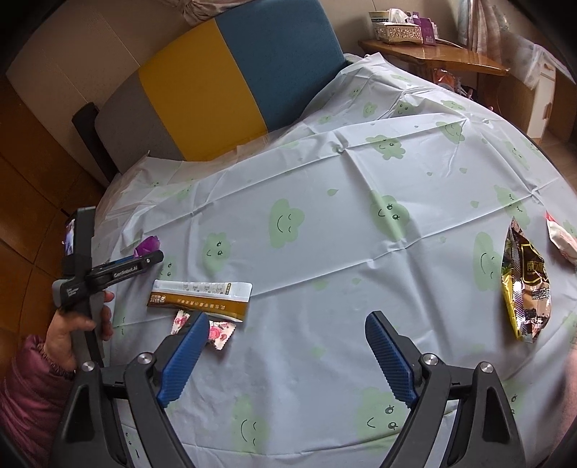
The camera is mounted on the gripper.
> Straight-line distance, the brown-and-white bar seen at (x=200, y=297) to the floral packet seen at (x=220, y=331)?
[1] 2.9in [2] 1.4in [3] 2.0in [4] 1.0in
[3] 2.0in
> How much distance separates the camera from pixel (x=277, y=293)?
[1] 8.9in [2] 19.0in
[1] 8.9in
> What distance separates the brown-and-white bar seen at (x=200, y=297) from the camera?
[1] 14.4in [2] 4.2in [3] 6.3in [4] 9.5in
[4] 9.5in
> i need the depth for the floral packet seen at (x=220, y=331)
[1] 8.4in [2] 15.3in
[1] 8.4in
> How far off is pixel (x=253, y=362) from whoever took this picture?
[1] 1.6in [2] 3.5in [3] 0.7in [4] 7.7in
[4] 7.7in
> the depth at pixel (x=218, y=105)?
[1] 11.0in [2] 7.1in [3] 26.5in [4] 17.1in
[3] 26.5in
